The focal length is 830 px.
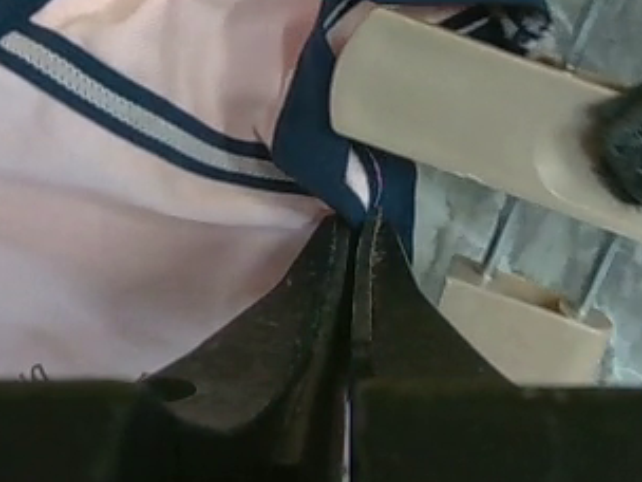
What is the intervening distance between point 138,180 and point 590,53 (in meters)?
0.116

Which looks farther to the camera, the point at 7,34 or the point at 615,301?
the point at 615,301

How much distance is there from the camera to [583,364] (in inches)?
5.28

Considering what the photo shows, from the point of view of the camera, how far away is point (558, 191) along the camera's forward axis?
0.398 ft

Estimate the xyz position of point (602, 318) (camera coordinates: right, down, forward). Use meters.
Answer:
(0.046, 0.013, 0.136)

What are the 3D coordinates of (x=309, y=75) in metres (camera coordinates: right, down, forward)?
(-0.002, -0.027, 0.136)

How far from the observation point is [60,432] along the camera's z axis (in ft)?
0.115

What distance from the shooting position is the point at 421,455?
0.109 ft

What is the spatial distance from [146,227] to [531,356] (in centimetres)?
7.1

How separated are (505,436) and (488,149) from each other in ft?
0.302

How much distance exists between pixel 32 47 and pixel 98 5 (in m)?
0.012

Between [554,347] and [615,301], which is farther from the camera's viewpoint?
[615,301]

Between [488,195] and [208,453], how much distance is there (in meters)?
0.163

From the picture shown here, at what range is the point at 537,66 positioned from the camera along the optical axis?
11.7 centimetres

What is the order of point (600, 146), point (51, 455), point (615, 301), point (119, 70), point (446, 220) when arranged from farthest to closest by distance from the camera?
point (615, 301) > point (446, 220) > point (119, 70) > point (600, 146) > point (51, 455)

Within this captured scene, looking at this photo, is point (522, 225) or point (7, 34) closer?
point (7, 34)

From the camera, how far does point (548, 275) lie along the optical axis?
0.722 ft

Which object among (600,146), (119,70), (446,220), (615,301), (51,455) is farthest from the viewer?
(615,301)

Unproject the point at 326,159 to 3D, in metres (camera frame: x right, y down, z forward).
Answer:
(0.001, -0.014, 0.139)

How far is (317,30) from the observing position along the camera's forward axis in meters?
0.136

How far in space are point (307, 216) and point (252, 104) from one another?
2.5 cm

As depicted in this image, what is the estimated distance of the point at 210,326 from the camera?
0.541ft

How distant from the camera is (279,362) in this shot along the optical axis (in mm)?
86
